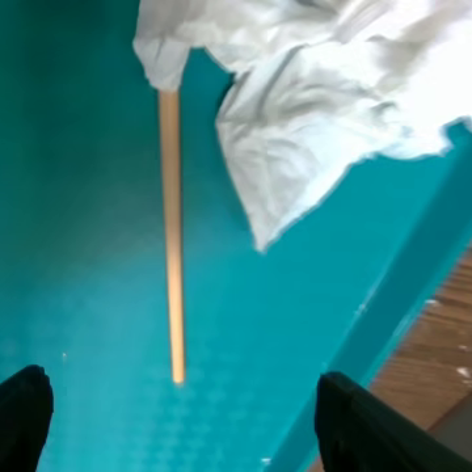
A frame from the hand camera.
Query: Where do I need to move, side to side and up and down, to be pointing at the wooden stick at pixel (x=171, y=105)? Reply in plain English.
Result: Needs 4 mm to the left and 49 mm up to point at the wooden stick at pixel (x=171, y=105).
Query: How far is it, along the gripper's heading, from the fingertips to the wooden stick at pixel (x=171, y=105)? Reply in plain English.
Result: It's 78 mm.
